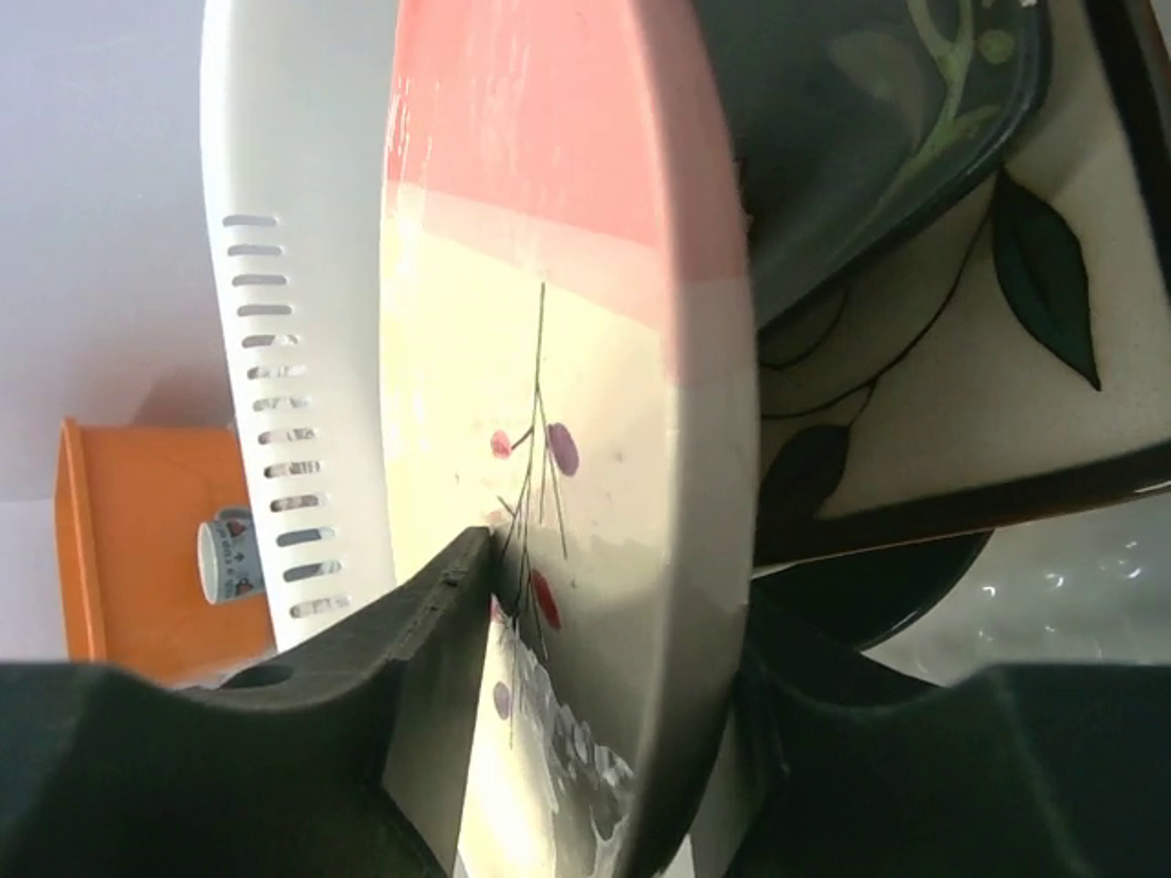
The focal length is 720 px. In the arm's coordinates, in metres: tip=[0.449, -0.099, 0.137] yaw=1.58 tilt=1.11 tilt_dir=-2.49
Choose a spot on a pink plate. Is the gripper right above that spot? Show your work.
Pink plate: pixel (549, 348)
Spot straight below the gripper: (677, 523)
Offset right in the image ≈ 0.027 m, ignoring height (the point only appears left of the landing spot because of the viewpoint)
Offset up in the image ≈ 0.037 m
Image right, in the arm's axes = (cos(yaw), sin(yaw)) = (cos(1.58), sin(1.58)) = (-0.009, 1.000)
Image up, in the arm's axes = (-sin(yaw), cos(yaw)) = (-1.000, -0.009)
Move = offset right * image right + offset up * image up = 0.027 * (-0.009, 1.000) + 0.037 * (-1.000, -0.009) = (-0.037, 0.027) m
New position = tip + move = (0.449, -0.099) + (-0.037, 0.027) = (0.412, -0.072) m
Length of the move = sqrt((-0.037)^2 + 0.027^2) = 0.046 m
Lined up (within 0.02 m)? 0.046 >= 0.02, so no
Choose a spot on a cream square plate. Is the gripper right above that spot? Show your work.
Cream square plate: pixel (915, 403)
Spot straight below the gripper: (677, 523)
Offset right in the image ≈ 0.053 m
Offset up in the image ≈ 0.029 m
Image right, in the arm's axes = (cos(yaw), sin(yaw)) = (cos(1.58), sin(1.58)) = (-0.009, 1.000)
Image up, in the arm's axes = (-sin(yaw), cos(yaw)) = (-1.000, -0.009)
Move = offset right * image right + offset up * image up = 0.053 * (-0.009, 1.000) + 0.029 * (-1.000, -0.009) = (-0.029, 0.053) m
New position = tip + move = (0.449, -0.099) + (-0.029, 0.053) = (0.420, -0.046) m
Length of the move = sqrt((-0.029)^2 + 0.053^2) = 0.060 m
Lined up (within 0.02 m)? 0.060 >= 0.02, so no
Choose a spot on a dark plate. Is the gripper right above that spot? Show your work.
Dark plate: pixel (860, 110)
Spot straight below the gripper: (677, 523)
Offset right in the image ≈ 0.044 m
Offset up in the image ≈ 0.082 m
Image right, in the arm's axes = (cos(yaw), sin(yaw)) = (cos(1.58), sin(1.58)) = (-0.009, 1.000)
Image up, in the arm's axes = (-sin(yaw), cos(yaw)) = (-1.000, -0.009)
Move = offset right * image right + offset up * image up = 0.044 * (-0.009, 1.000) + 0.082 * (-1.000, -0.009) = (-0.082, 0.043) m
New position = tip + move = (0.449, -0.099) + (-0.082, 0.043) = (0.367, -0.056) m
Length of the move = sqrt((-0.082)^2 + 0.043^2) = 0.093 m
Lined up (within 0.02 m)? 0.093 >= 0.02, so no
